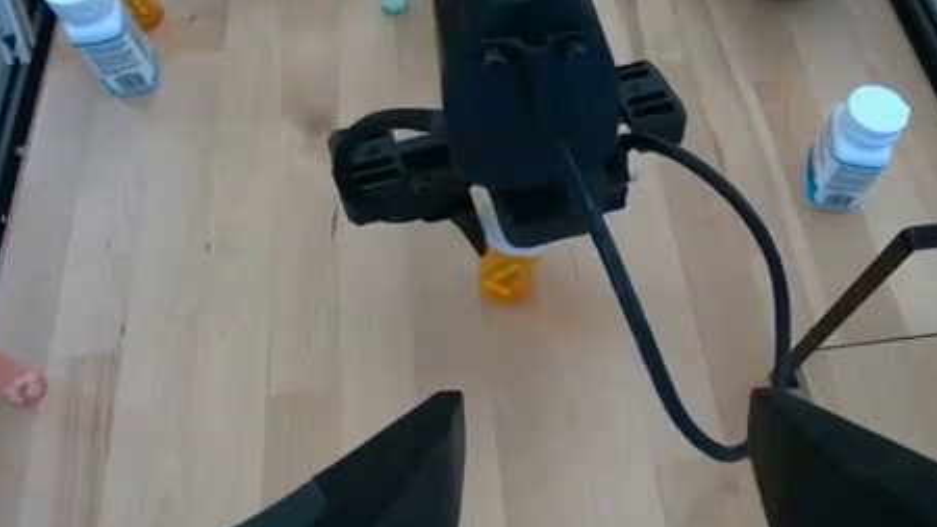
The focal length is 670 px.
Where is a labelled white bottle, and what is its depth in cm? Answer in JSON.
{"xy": [105, 36], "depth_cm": 47.6}
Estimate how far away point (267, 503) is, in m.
0.397
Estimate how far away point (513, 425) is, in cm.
41.9
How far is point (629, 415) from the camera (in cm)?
42.4
